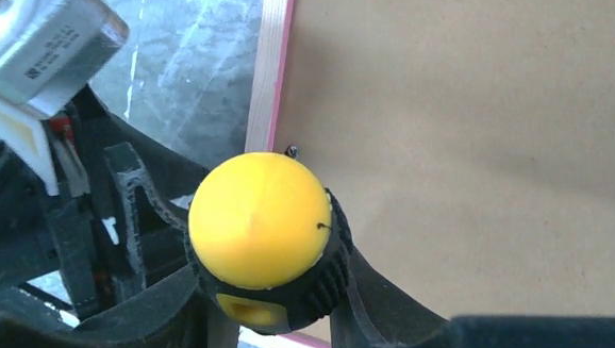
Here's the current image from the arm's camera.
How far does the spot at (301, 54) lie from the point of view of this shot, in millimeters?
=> Roughly 258 millimeters.
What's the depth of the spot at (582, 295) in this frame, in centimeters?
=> I'd say 23.5 centimeters.
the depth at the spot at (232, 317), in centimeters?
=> Estimated at 7.7 centimeters.
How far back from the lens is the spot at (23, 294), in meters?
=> About 0.389 meters from the camera.
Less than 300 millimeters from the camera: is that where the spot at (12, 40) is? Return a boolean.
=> True
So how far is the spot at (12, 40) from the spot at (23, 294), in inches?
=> My estimate is 13.2 inches.
